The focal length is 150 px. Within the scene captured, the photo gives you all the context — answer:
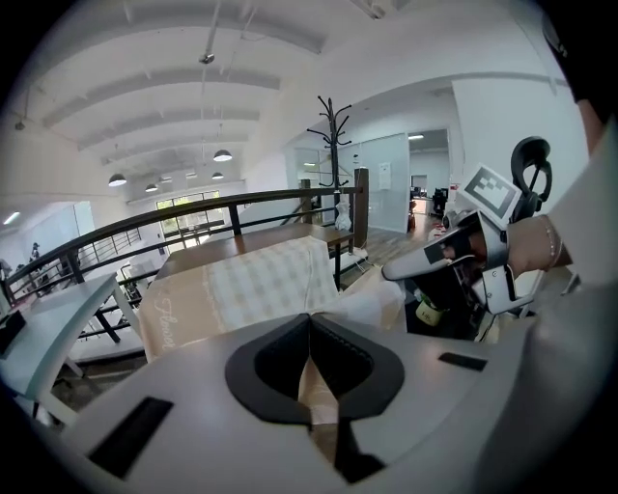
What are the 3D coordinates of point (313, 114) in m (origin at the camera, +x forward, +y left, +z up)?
(2.137, -0.082, 2.366)

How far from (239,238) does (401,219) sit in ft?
12.114

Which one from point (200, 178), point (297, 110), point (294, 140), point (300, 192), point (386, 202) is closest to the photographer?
point (300, 192)

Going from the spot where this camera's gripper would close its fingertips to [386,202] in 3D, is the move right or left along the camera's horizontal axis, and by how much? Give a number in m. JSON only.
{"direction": "right", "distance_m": 1.994}

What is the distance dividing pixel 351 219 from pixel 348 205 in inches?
32.86

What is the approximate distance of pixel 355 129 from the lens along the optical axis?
3.201 meters

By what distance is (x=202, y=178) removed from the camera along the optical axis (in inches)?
187.21

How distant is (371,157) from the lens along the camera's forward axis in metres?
3.346

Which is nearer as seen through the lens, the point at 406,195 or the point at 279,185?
the point at 406,195

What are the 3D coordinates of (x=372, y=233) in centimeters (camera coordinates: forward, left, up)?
(331.1, -150.6, 24.7)

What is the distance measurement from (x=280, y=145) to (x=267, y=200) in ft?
9.489

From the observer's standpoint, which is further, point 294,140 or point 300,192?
point 294,140

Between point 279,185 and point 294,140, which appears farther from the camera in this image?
point 279,185

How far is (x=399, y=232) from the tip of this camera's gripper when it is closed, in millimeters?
3963

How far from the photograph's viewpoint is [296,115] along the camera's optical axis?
2.418 m

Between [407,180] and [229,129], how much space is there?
5.215m

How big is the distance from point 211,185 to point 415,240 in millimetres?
7104

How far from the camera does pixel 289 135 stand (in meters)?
2.790

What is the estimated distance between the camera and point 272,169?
3.887 metres

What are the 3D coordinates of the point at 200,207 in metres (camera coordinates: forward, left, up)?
(0.830, 0.722, 0.243)

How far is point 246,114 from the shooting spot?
318.3cm

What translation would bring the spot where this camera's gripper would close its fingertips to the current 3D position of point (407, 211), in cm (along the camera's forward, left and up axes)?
(302.3, -240.9, 85.0)

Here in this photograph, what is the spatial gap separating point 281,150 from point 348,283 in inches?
140.67

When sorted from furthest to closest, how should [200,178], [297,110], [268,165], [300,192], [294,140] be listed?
[200,178] > [268,165] > [294,140] > [297,110] > [300,192]

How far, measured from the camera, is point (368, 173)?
1.803 metres

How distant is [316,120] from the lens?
2143 mm
